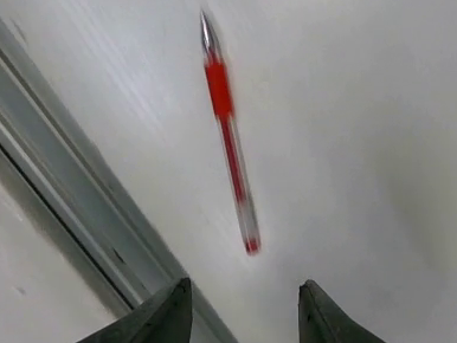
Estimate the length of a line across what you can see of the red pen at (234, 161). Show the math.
Actual span ≈ 13.9 cm
Endpoints: (204, 13), (253, 254)
Apparent span = √((253 − 204)² + (254 − 13)²) = 246 px
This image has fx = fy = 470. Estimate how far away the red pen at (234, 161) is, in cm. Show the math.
Distance from the camera = focal length × actual span ÷ apparent span = 470 × 13.9 ÷ 246 = 26.6 cm
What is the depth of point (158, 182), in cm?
28.1
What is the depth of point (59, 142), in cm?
29.0
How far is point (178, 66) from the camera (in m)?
0.251
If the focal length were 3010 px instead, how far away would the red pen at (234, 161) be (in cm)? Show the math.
Distance from the camera = focal length × actual span ÷ apparent span = 3010 × 13.9 ÷ 246 = 170.1 cm
